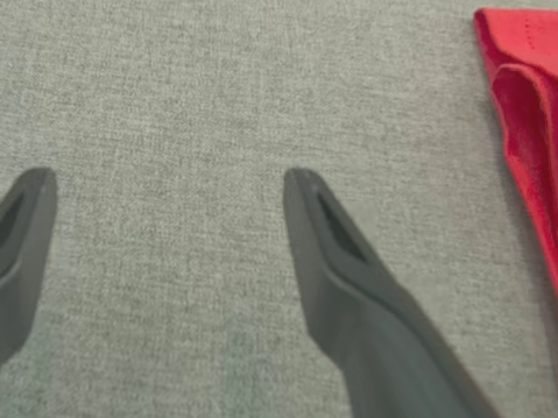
[INFO] the point at <303, 199> depth value (cm): 10.2
[INFO] closer: the point at <235, 369> or the point at <514, 242>: point at <235, 369>
[INFO] the point at <280, 365> depth (from camera) (cm): 13.9
